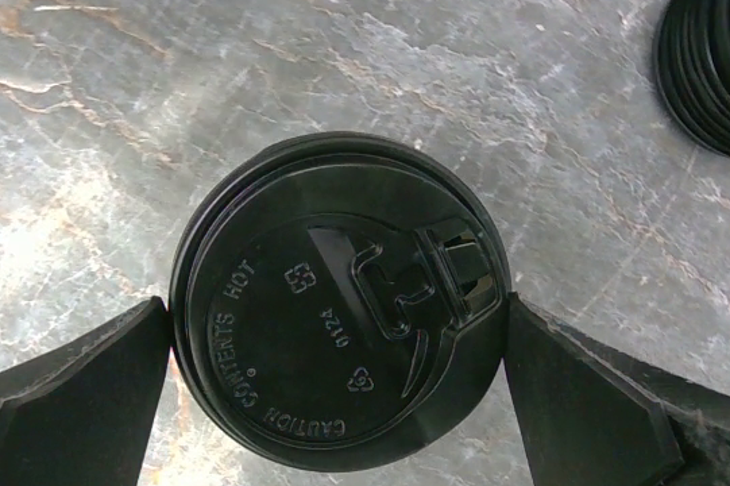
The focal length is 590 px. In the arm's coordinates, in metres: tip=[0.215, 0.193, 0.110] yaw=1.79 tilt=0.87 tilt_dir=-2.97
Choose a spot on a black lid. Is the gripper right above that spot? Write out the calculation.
Black lid: pixel (340, 277)
Spot straight below the gripper: (333, 311)
Gap right in the picture ≈ 0.002 m
Gap up in the picture ≈ 0.009 m
Picture right, in the arm's axes = (cos(yaw), sin(yaw)) = (cos(1.79), sin(1.79)) = (-0.217, 0.976)
Picture up, in the arm's axes = (-sin(yaw), cos(yaw)) = (-0.976, -0.217)
Move = gap right · picture right + gap up · picture up = 0.002 · (-0.217, 0.976) + 0.009 · (-0.976, -0.217) = (-0.009, 0.000) m
Target = tip + move = (0.215, 0.193) + (-0.009, 0.000) = (0.206, 0.193) m
Length of the move = √((-0.009)² + 0.000²) = 0.009 m
Lined up (within 0.02 m)? 0.009 < 0.02, so yes
